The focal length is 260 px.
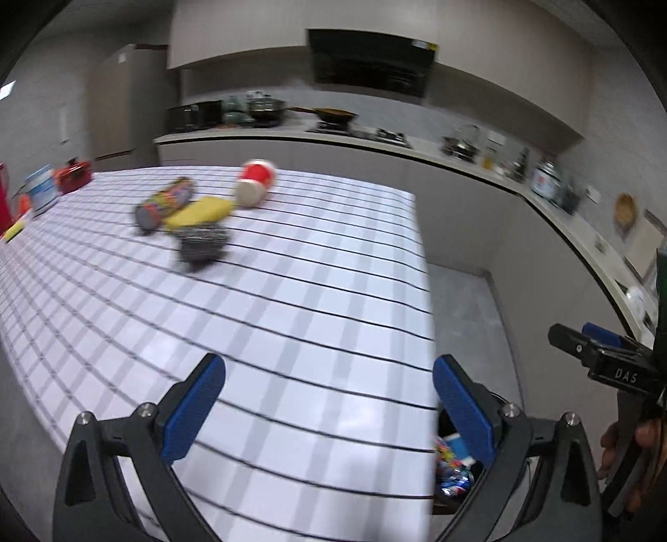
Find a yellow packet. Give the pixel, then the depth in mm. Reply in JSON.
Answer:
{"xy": [198, 212], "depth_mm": 342}

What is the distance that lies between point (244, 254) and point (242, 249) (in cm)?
1.4

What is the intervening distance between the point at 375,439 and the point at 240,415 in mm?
101

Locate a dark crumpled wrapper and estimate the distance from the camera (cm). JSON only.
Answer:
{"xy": [202, 246], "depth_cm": 26.4}

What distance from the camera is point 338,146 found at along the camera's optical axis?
4.842 ft

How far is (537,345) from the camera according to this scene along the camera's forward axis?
100.3cm

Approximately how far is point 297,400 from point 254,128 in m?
1.98

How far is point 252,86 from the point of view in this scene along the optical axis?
171.0 centimetres

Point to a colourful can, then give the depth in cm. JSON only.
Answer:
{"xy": [165, 204], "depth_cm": 33.8}

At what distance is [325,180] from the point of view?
0.55 metres

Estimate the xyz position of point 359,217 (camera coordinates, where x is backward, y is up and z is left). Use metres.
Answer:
(-0.420, 0.114, -0.057)

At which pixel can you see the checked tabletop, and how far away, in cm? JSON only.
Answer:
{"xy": [291, 316], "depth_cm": 24.3}

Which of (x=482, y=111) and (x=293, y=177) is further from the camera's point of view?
(x=482, y=111)

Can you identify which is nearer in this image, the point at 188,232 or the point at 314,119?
the point at 188,232

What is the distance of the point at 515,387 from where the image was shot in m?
1.09

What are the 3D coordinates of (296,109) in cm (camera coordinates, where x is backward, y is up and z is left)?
(-144.8, 120.6, 20.3)

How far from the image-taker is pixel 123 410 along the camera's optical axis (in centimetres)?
14.0

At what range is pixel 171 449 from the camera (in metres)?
0.06

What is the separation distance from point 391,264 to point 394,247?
47mm

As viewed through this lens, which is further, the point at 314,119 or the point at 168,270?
the point at 314,119

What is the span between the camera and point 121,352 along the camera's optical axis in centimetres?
18.0
